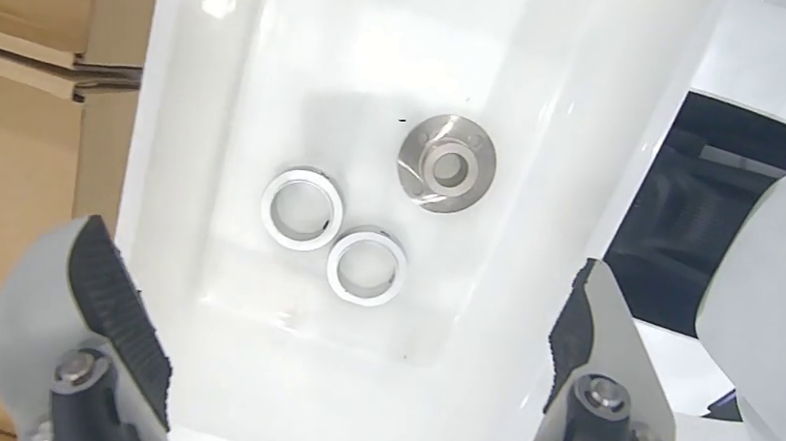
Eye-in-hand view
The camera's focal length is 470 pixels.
**Quick check: width of the round metal flange near <448, 160>?**
Roughly 2.2 inches.

